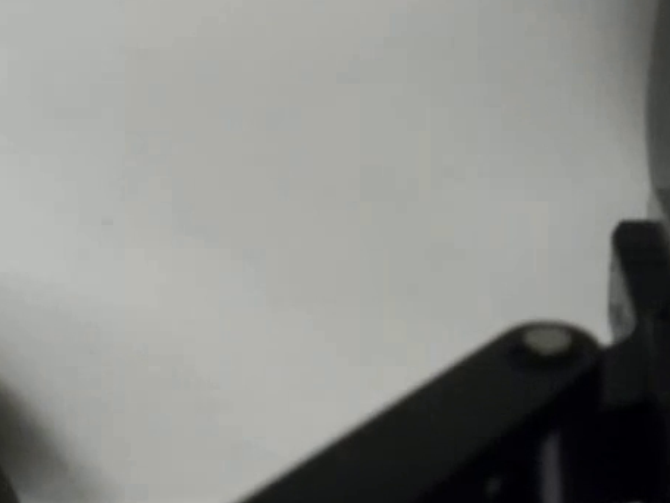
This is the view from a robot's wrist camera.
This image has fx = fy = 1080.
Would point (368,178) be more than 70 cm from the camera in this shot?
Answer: Nope
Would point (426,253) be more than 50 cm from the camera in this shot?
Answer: Nope
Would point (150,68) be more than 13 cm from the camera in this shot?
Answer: Yep
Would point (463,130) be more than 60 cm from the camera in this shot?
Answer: Nope
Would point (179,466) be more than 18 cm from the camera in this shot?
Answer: Yep
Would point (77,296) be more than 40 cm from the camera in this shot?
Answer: Nope
